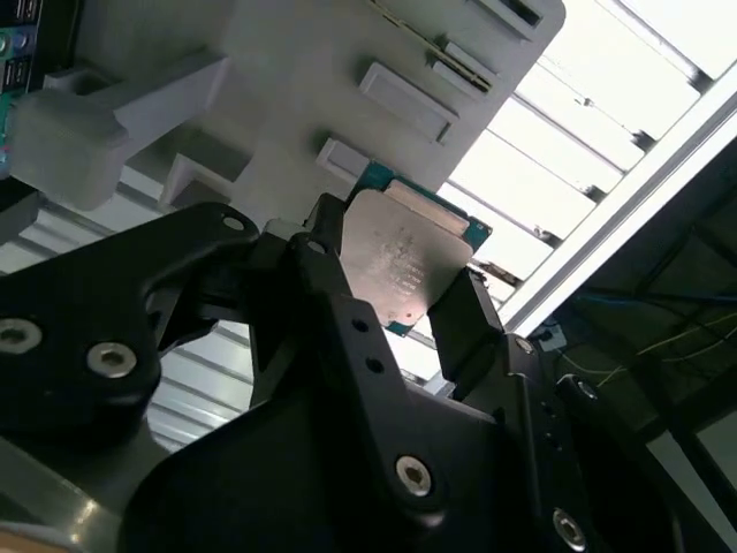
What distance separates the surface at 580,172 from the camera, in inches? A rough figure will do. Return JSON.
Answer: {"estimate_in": 11}
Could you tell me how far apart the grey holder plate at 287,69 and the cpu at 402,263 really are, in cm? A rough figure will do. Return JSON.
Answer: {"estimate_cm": 16}
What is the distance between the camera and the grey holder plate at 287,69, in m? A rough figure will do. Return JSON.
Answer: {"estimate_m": 0.25}
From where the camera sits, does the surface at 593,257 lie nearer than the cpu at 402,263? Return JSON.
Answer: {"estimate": false}
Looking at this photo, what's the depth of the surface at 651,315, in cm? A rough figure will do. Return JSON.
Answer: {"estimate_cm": 130}
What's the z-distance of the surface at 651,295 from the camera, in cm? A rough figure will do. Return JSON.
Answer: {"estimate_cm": 122}
